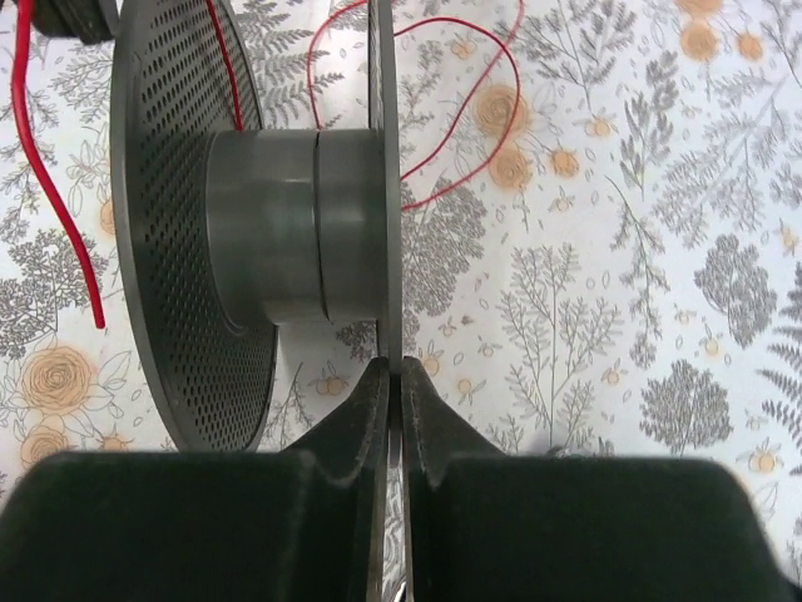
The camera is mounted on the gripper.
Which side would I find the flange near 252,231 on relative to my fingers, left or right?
Left
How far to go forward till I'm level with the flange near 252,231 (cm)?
5 cm
